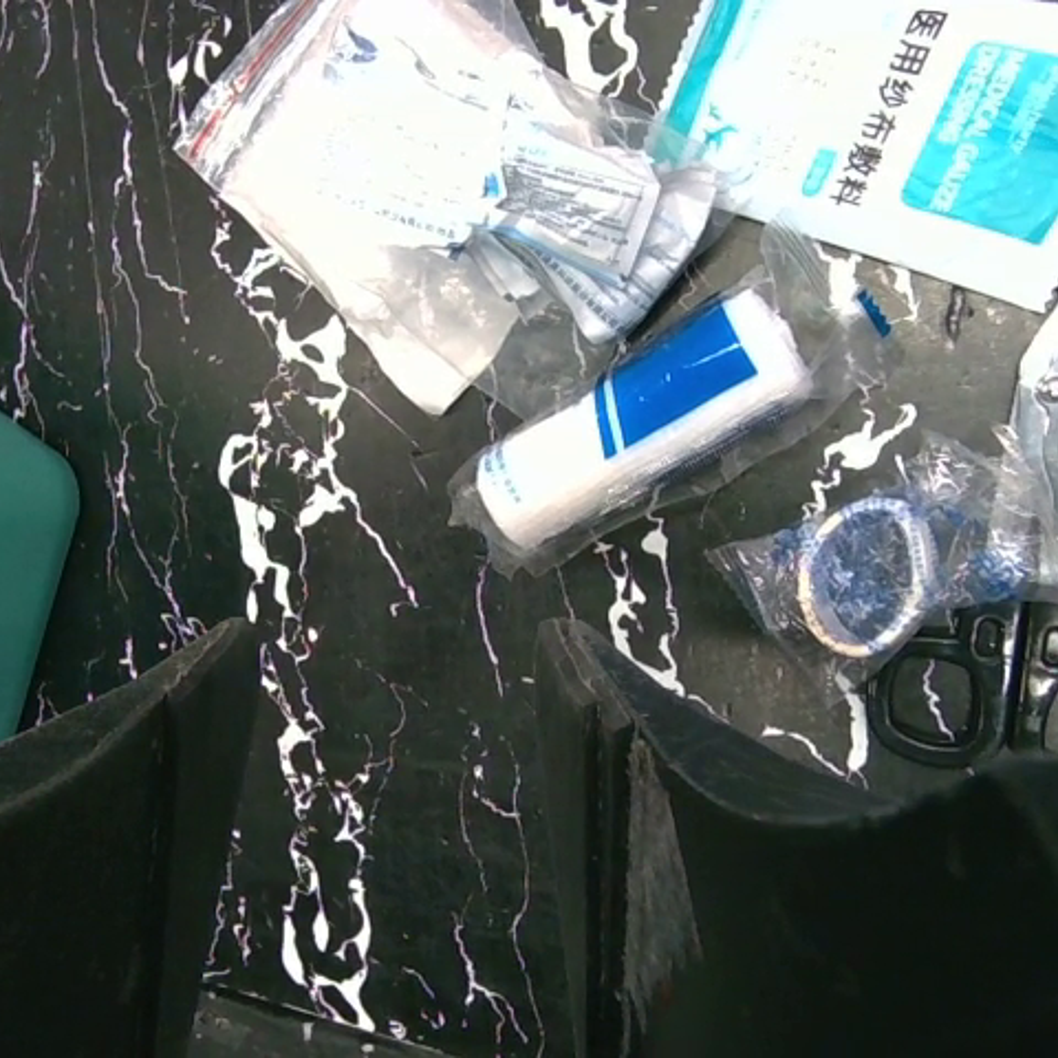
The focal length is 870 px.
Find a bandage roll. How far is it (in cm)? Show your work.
Position in the image: (728, 373)
Endpoints: (492, 520), (787, 332)
Size in pixels = sqrt((787 - 492)**2 + (520 - 332)**2) = 350 px
Actual size ~ 8.3 cm
Depth = focal length * actual size / size in pixels = 870 * 8.3 / 350 = 20.6 cm
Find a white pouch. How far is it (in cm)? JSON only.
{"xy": [942, 142], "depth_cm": 19.3}
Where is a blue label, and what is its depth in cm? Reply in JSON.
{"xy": [1021, 122], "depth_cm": 18.7}
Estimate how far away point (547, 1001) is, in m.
0.272
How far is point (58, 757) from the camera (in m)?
0.085
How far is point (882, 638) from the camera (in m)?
0.197
